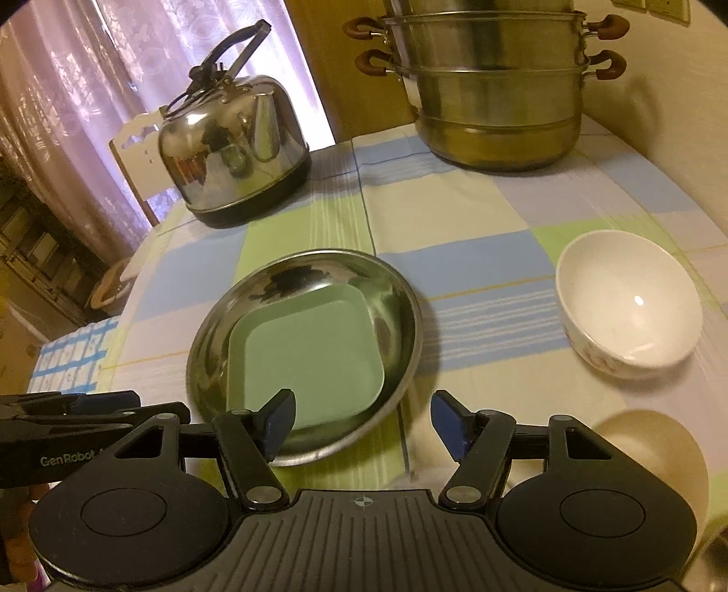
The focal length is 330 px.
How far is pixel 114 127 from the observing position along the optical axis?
1.071 meters

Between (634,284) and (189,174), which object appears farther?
(189,174)

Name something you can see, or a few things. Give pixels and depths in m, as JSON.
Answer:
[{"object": "white bowl", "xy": [628, 301], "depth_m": 0.207}]

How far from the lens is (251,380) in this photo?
292 millimetres

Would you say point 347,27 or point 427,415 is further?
point 347,27

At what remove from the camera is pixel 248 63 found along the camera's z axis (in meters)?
1.030

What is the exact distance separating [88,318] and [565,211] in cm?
214.6

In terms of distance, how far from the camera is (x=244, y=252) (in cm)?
42.7

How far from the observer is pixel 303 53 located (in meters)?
0.440

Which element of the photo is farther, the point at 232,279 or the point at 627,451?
the point at 232,279

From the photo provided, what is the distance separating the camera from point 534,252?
0.990 ft

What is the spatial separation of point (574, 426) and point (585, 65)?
44.4 cm

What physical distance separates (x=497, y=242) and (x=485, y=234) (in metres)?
0.018

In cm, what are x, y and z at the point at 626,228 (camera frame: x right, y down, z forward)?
(29.3, -9.5, 28.4)

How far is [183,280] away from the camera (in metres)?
0.427

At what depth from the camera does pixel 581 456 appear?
70 mm

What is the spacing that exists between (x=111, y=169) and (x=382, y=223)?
163.2 cm

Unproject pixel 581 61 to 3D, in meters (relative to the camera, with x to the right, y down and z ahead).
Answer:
(0.266, -0.307, 0.259)
